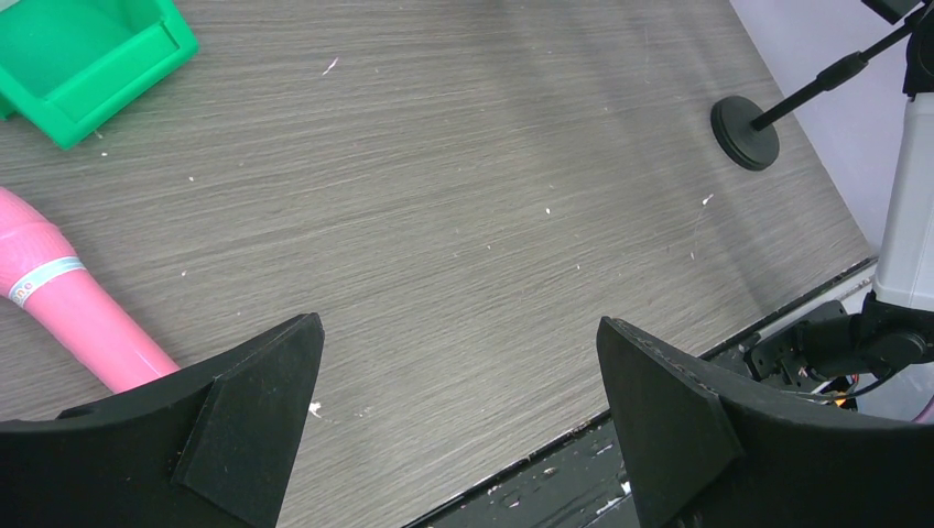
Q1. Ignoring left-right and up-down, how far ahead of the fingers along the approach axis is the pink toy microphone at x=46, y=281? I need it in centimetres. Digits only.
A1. 8.1

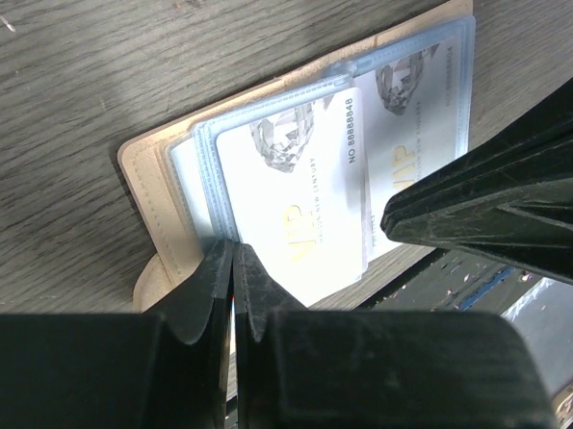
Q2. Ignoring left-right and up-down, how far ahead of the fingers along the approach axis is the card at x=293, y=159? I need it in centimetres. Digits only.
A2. 2.4

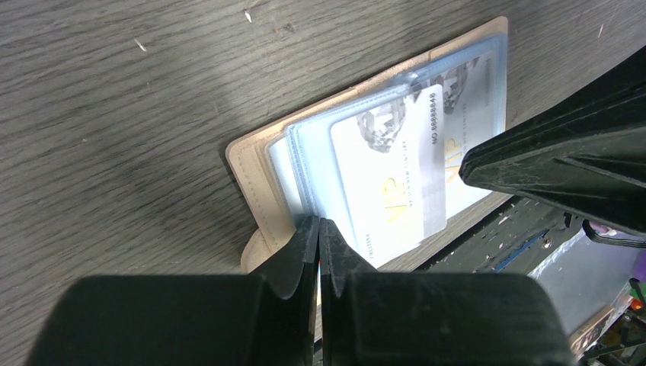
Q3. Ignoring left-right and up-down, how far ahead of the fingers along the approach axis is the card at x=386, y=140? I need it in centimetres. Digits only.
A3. 3.1

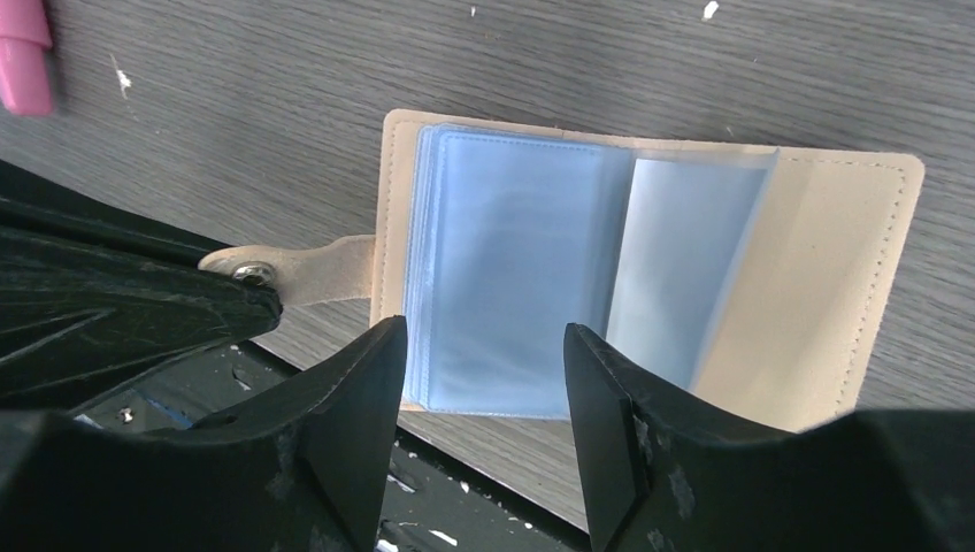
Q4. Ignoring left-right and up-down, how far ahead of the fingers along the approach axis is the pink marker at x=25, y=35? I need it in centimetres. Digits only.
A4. 17.3

